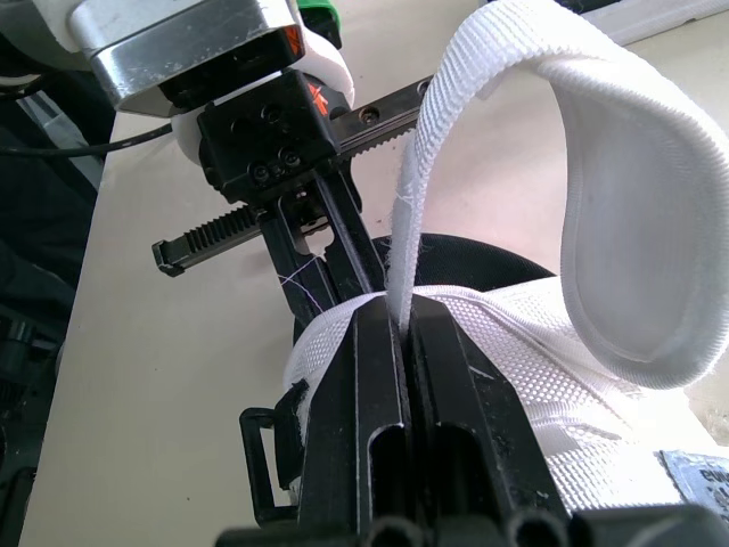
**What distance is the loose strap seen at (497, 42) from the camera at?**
6.1 centimeters

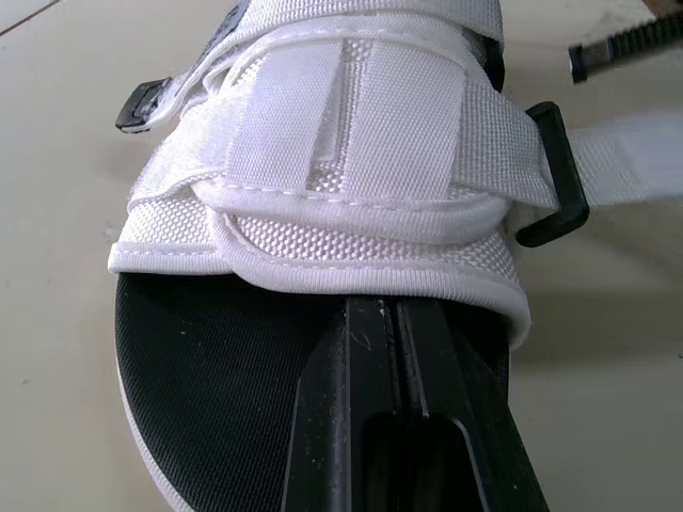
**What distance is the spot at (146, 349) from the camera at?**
9.0 centimeters

